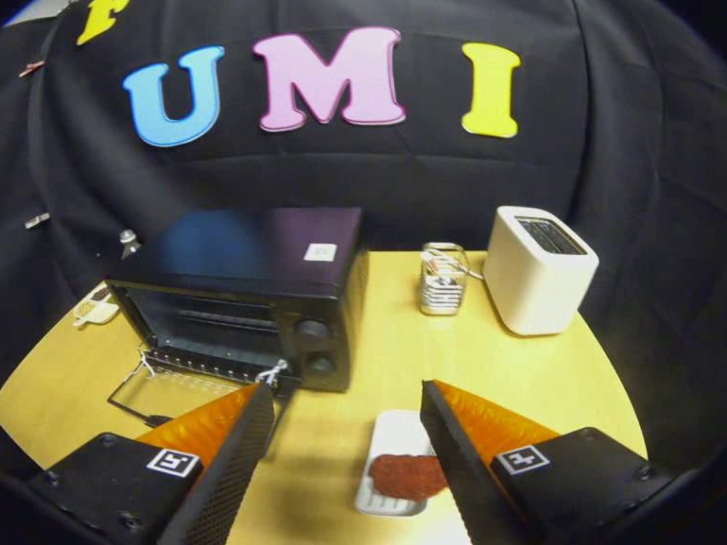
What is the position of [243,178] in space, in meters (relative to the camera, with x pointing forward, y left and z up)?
(0.729, 0.310, 0.281)

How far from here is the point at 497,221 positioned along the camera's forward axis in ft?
1.713

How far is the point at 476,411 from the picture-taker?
10.9 centimetres

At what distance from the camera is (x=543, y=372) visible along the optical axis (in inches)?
14.72

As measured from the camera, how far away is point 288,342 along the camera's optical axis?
1.001 feet

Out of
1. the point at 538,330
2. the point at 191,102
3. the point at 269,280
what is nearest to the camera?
the point at 269,280

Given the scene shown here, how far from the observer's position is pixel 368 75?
0.586 m

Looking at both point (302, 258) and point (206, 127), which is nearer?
point (302, 258)

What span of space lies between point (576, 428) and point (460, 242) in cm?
65.2

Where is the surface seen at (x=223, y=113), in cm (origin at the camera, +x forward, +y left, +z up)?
(62.7, 34.7, 45.9)

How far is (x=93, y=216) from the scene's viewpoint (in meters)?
0.708

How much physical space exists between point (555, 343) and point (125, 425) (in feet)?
2.166

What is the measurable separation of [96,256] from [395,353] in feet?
3.335

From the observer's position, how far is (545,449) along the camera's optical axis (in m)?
0.067

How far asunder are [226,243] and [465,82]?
0.681 m

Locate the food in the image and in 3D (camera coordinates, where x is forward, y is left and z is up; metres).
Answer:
(406,476), at (0.228, -0.045, -0.219)

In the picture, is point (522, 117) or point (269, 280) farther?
point (522, 117)

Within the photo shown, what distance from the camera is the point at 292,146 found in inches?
27.20
